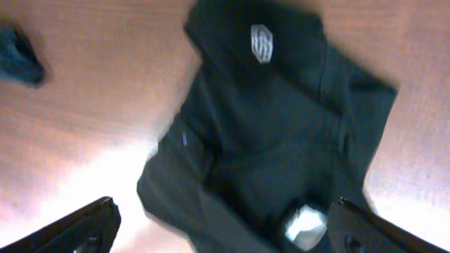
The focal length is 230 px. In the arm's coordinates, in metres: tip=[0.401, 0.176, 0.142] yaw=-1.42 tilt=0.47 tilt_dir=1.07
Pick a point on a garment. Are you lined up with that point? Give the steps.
Garment: at (268, 145)
Going straight down, the gripper lands at: (273, 148)
Gap right in the image ≈ -0.005 m
Gap up in the image ≈ 0.003 m
Image right, in the arm's axes = (cos(yaw), sin(yaw)) = (cos(-1.42), sin(-1.42)) = (0.150, -0.989)
Image up, in the arm's axes = (-sin(yaw), cos(yaw)) = (0.989, 0.150)
Move = gap right × image right + gap up × image up = -0.005 × (0.150, -0.989) + 0.003 × (0.989, 0.150) = (0.002, 0.005) m
Goal = tip + move = (0.401, 0.176) + (0.002, 0.005) = (0.403, 0.181) m
Length of the move = √(0.002² + 0.005²) = 0.005 m
Lined up (within 0.02 m)? 0.005 < 0.02, so yes
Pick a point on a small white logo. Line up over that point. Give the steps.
Small white logo: at (261, 34)
Going straight down, the gripper lands at: (273, 148)
Gap right in the image ≈ -0.016 m
Gap up in the image ≈ 0.100 m
Image right, in the arm's axes = (cos(yaw), sin(yaw)) = (cos(-1.42), sin(-1.42)) = (0.150, -0.989)
Image up, in the arm's axes = (-sin(yaw), cos(yaw)) = (0.989, 0.150)
Move = gap right × image right + gap up × image up = -0.016 × (0.150, -0.989) + 0.100 × (0.989, 0.150) = (0.097, 0.031) m
Goal = tip + move = (0.401, 0.176) + (0.097, 0.031) = (0.498, 0.207) m
Length of the move = √(0.097² + 0.031²) = 0.102 m
Lined up before moving (within 0.02 m)? 0.102 ≥ 0.02, so no
